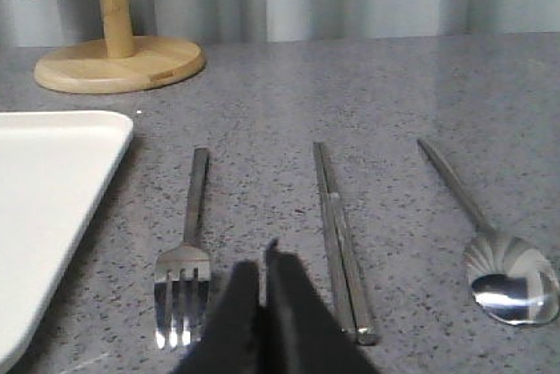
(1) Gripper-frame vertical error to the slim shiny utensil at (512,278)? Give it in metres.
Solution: 0.083 meters down
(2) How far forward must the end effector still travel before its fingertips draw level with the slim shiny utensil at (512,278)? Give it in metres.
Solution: approx. 0.135 meters
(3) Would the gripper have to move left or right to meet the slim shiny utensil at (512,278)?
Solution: right
